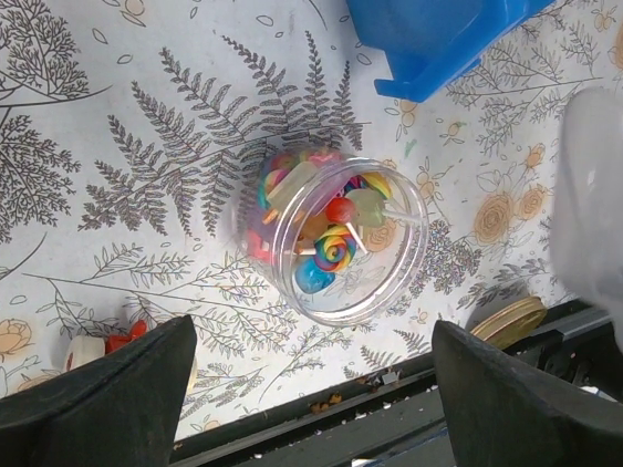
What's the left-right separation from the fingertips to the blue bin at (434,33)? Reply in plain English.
To be in line with the blue bin, the fingertips should slide 48 mm right.

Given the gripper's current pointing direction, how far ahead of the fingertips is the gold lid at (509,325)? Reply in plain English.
The axial distance from the jaws to the gold lid at (509,325) is 139 mm.

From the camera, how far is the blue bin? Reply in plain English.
The camera sees the blue bin at a depth of 188 mm.

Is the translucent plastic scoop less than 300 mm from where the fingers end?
Yes

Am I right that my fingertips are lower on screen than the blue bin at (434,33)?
Yes.

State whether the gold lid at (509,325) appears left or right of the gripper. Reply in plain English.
Relative to my fingers, the gold lid at (509,325) is on my right.

